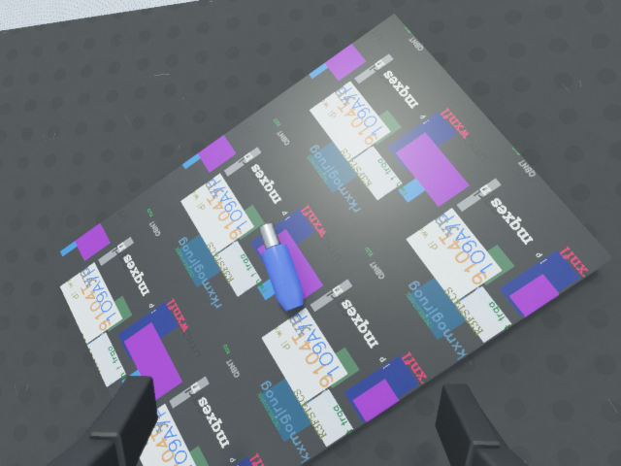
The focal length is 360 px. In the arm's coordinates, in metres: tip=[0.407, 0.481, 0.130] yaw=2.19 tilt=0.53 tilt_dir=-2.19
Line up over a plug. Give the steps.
Plug: pixel (280, 269)
Where the gripper would land: (331, 351)
Offset right in the image ≈ -0.025 m
Offset up in the image ≈ 0.040 m
Image right, in the arm's axes = (cos(yaw), sin(yaw)) = (cos(2.19), sin(2.19)) = (-0.580, 0.814)
Image up, in the arm's axes = (-sin(yaw), cos(yaw)) = (-0.814, -0.580)
Move = offset right · image right + offset up · image up = -0.025 · (-0.580, 0.814) + 0.040 · (-0.814, -0.580) = (-0.018, -0.044) m
Goal = tip + move = (0.407, 0.481) + (-0.018, -0.044) = (0.389, 0.437) m
Distance to move = √((-0.018)² + (-0.044)²) = 0.048 m
Already lined up (within 0.02 m)? 0.048 ≥ 0.02, so no
